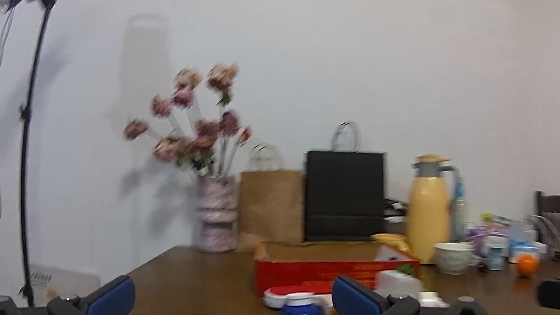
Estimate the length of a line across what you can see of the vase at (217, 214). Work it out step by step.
True size ≈ 12.3 cm
Endpoints: (197, 214), (237, 214)
Size in pixels = 237 - 197 = 40 px
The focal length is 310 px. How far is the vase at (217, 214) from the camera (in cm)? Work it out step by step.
Depth = focal length · true size / size in pixels = 310 · 12.3 / 40 = 95.3 cm
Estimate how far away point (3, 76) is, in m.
1.193
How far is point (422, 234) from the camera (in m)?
0.752
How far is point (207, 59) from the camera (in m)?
1.052
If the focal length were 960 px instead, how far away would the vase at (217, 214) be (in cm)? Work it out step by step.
Depth = focal length · true size / size in pixels = 960 · 12.3 / 40 = 295.2 cm
